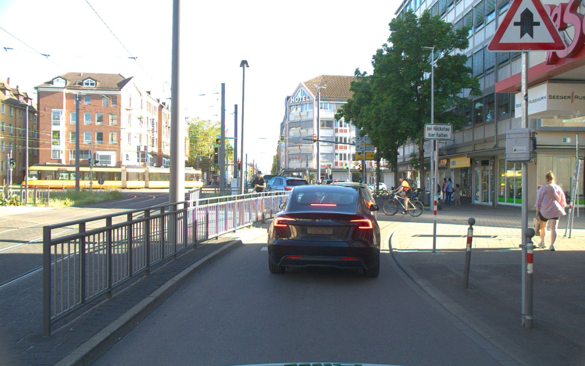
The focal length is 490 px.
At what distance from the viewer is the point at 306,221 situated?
7.52 metres

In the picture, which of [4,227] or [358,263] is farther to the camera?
[4,227]

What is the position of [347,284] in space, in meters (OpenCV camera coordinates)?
(0.76, 1.49, 7.40)

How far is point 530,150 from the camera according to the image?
87.2 feet

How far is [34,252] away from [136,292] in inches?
179

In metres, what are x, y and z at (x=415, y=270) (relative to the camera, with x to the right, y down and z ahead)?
(2.01, 1.47, 8.34)

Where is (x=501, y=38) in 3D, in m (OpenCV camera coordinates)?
(2.15, -1.42, 5.19)

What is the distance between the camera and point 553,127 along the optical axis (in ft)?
86.1

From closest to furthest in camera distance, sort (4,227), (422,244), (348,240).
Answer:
(348,240), (422,244), (4,227)

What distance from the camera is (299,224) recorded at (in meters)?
7.51

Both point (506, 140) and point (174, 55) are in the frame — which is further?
point (506, 140)

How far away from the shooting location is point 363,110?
116 feet

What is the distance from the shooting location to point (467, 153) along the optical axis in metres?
30.4

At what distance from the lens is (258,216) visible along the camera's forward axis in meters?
14.9

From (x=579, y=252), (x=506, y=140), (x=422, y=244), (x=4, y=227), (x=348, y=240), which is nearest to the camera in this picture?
(x=348, y=240)

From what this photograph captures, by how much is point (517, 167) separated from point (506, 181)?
180 centimetres

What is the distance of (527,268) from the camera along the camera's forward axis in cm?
843

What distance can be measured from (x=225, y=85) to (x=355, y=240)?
21.2 metres

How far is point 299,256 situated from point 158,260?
7.37ft

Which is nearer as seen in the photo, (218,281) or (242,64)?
(218,281)

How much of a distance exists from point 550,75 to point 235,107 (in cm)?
2725

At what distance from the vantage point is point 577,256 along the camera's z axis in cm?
985

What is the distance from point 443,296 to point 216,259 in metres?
4.36
